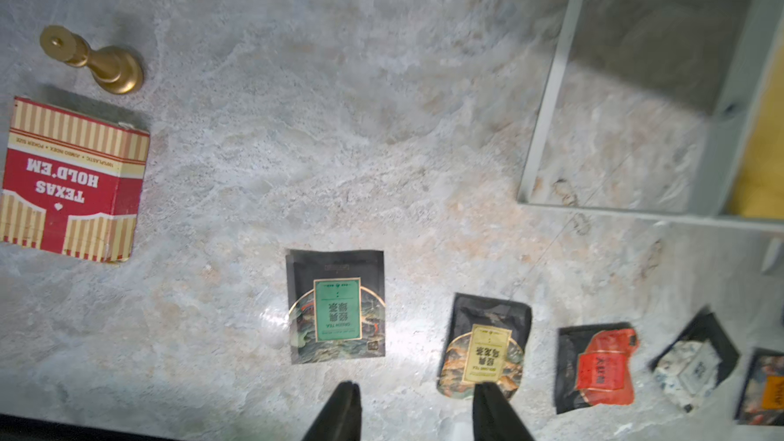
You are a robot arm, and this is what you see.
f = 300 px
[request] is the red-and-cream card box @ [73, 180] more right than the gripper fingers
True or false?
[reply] False.
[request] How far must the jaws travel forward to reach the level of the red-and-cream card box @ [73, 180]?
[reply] 0.129 m.
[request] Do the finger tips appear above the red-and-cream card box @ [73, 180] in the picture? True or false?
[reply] False.
